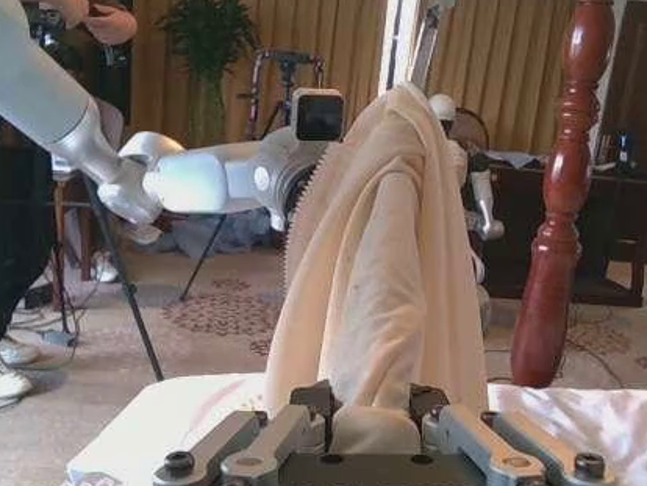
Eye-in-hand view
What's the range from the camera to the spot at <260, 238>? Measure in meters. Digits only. 4.17
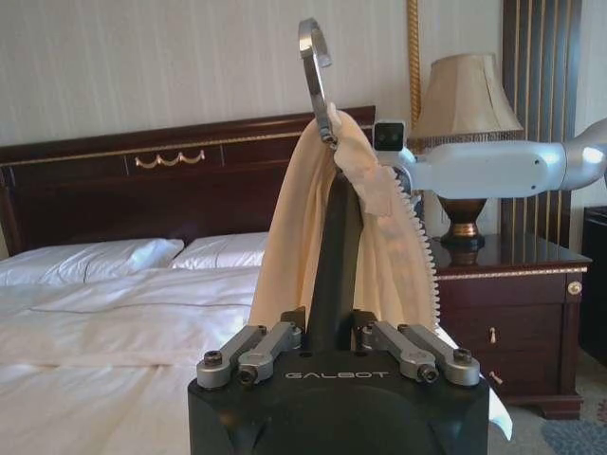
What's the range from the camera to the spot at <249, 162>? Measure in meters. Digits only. 1.75
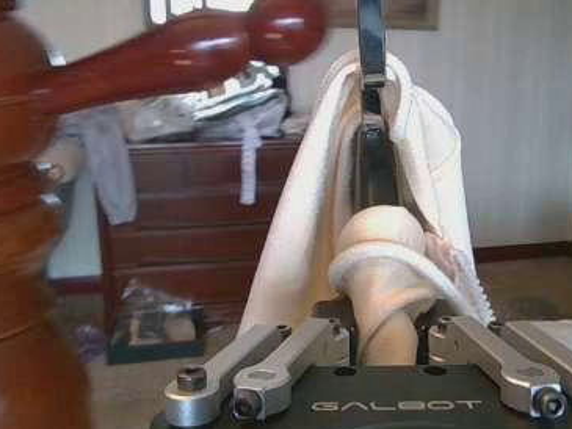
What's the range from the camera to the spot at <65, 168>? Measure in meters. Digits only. 2.55
